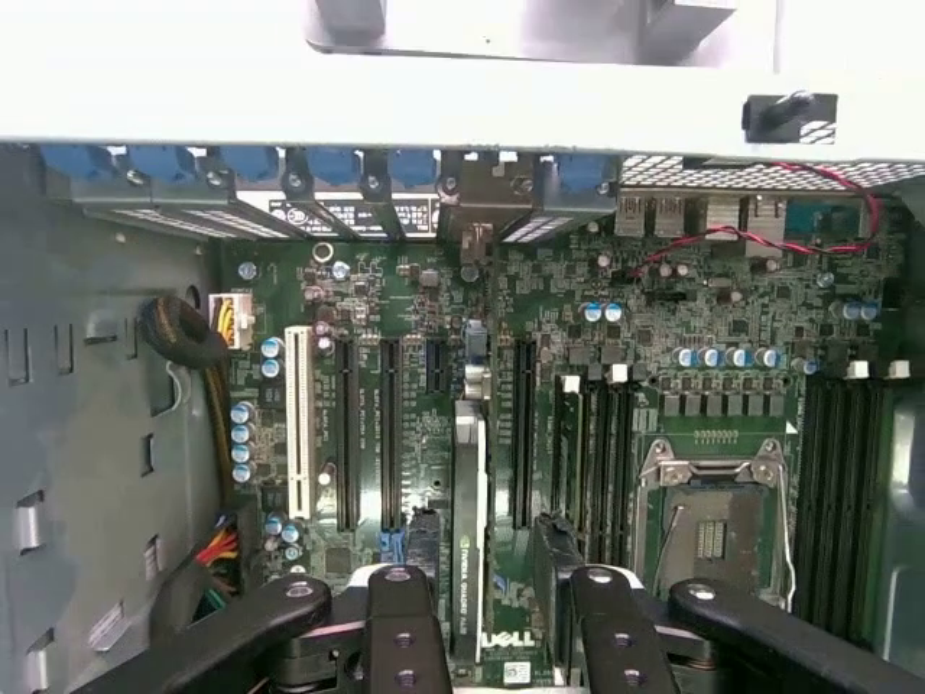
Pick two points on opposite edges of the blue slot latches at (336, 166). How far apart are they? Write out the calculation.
Real size ≈ 1.2 cm
Opposite edges: (310, 166), (359, 166)
Size in the image = 359 - 310 = 49 px
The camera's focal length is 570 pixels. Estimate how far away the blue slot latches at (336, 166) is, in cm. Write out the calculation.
Depth = focal length * real size / size in the image = 570 * 1.2 / 49 = 14.0 cm
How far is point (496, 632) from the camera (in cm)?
28.0
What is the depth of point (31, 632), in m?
0.14
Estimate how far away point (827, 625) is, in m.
0.29
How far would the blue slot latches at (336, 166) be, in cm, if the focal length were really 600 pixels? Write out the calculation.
Depth = focal length * real size / size in the image = 600 * 1.2 / 49 = 14.7 cm
